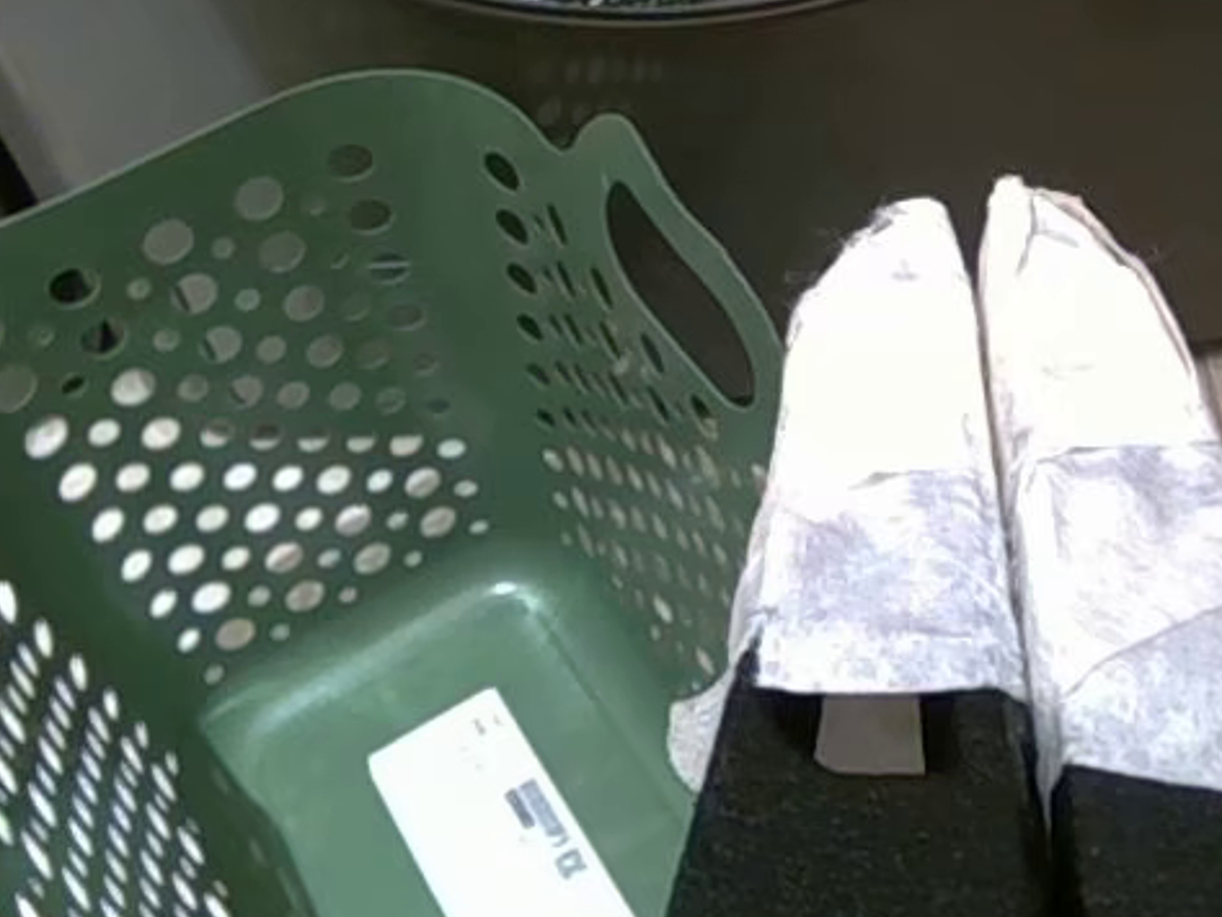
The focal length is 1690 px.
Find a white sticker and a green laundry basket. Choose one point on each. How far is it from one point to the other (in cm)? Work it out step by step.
White sticker: at (510, 869), depth ≈ 73.9 cm
Green laundry basket: at (293, 468), depth ≈ 74.3 cm
Difference in the image plane ≈ 20.1 cm
Depth difference = 74.3 - 73.9 = 0.4 cm
Distance = √(difference in the image plane² + depth difference²) = √(20.1² + 0.4²) = 20.1 cm
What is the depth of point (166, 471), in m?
0.70
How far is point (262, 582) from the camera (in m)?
0.77
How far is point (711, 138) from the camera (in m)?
0.74
